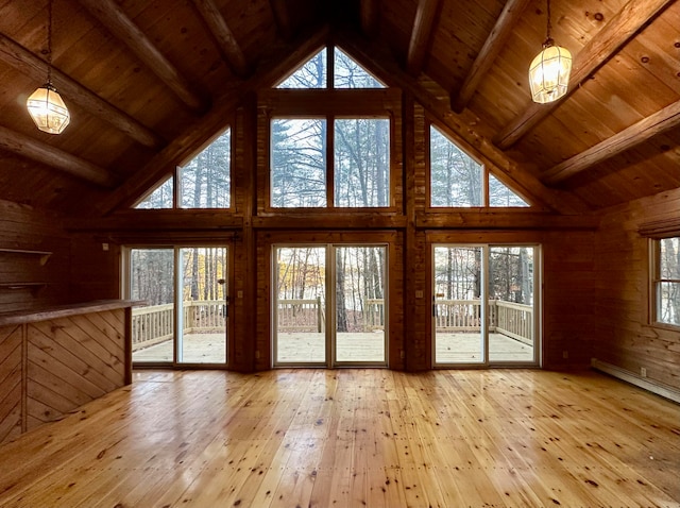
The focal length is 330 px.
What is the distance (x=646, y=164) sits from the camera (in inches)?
152

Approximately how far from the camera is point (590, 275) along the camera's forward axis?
16.9 feet

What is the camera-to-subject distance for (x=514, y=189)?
519 centimetres

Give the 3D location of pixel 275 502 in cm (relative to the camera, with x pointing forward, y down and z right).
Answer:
(220, 166, -43)

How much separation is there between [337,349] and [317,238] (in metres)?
1.81

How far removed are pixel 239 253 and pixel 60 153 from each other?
8.57ft

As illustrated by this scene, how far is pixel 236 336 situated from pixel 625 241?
587 centimetres

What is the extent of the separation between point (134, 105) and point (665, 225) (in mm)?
7043

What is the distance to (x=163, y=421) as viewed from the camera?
3.40 metres

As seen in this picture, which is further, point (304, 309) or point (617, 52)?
point (304, 309)

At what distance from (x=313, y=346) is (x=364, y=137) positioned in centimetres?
350

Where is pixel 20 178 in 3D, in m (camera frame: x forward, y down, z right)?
(4.28, -0.99, -4.15)

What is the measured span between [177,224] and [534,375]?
5.87 m

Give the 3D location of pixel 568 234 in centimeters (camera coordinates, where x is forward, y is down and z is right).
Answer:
(516, -31, 359)

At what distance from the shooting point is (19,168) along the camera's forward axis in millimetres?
4164

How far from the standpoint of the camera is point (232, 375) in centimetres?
490

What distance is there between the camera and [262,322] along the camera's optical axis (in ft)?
17.0

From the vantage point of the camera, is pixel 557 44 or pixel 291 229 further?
pixel 291 229

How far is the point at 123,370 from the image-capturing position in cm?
450

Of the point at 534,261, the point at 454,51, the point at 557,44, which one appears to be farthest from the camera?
the point at 534,261

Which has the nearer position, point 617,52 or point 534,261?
point 617,52

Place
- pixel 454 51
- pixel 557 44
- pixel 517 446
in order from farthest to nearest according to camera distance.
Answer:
1. pixel 454 51
2. pixel 557 44
3. pixel 517 446

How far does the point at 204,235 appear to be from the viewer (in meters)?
5.21
